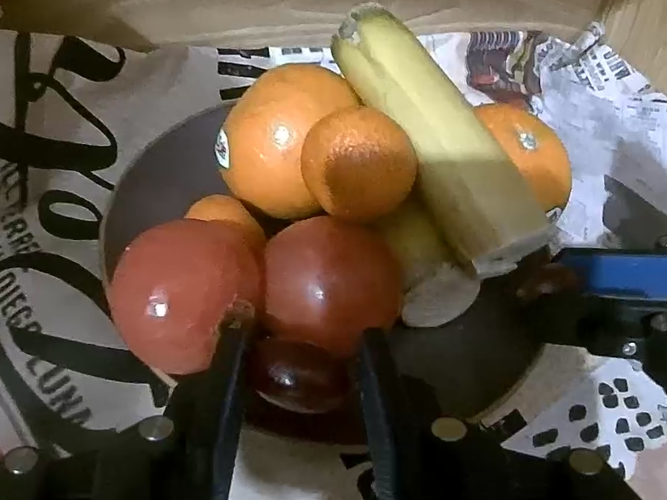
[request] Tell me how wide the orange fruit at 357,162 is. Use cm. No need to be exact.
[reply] 4 centimeters.
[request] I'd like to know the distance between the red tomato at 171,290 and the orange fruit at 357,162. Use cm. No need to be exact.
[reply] 7 centimeters.
